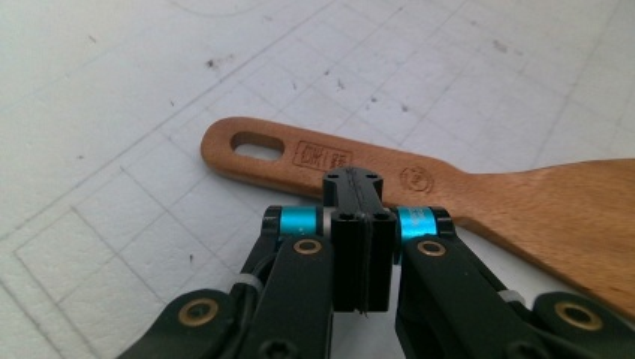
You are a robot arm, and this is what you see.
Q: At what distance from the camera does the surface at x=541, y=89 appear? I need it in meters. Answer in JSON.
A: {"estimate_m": 0.156}
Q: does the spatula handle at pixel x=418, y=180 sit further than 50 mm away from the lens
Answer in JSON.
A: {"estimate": true}
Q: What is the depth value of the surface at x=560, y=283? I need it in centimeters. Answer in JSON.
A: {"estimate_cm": 11.0}
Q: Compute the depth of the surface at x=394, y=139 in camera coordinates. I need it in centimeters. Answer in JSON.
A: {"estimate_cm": 13.4}
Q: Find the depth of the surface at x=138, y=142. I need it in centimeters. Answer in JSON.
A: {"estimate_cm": 12.4}
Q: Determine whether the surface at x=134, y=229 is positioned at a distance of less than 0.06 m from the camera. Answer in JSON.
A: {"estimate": false}
